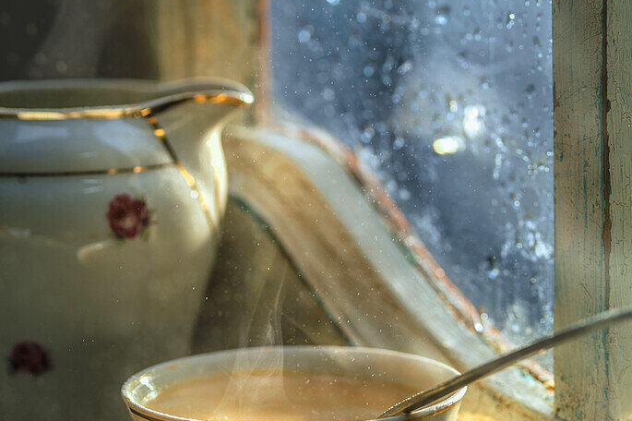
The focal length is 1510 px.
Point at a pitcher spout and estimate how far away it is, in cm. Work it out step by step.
Position in the image: (198, 135)
Edges: (192, 79), (214, 232)
Size in pixels = √((214 - 192)² + (232 - 79)²) = 155 px
Physical size ≈ 5.3 cm
Depth = focal length × physical size / size in pixels = 1510 × 5.3 / 155 = 51.6 cm
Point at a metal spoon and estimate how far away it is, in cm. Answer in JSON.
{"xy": [511, 360], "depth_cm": 41.7}
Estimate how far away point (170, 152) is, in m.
0.521
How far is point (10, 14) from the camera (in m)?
0.649
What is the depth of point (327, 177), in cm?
58.4
